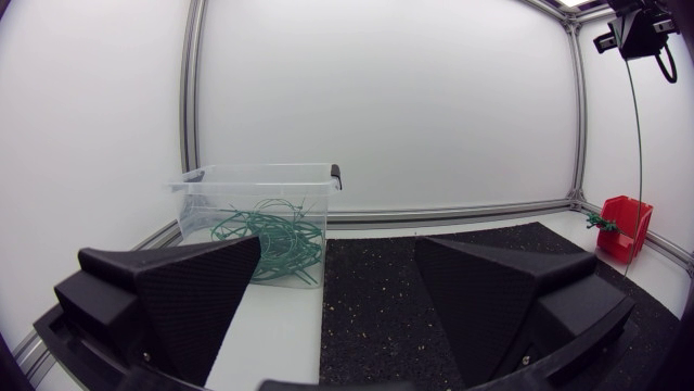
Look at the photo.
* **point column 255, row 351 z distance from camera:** 223 millimeters
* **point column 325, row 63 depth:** 565 millimeters
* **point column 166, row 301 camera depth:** 46 millimeters
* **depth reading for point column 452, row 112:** 594 millimeters
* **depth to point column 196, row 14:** 496 millimeters
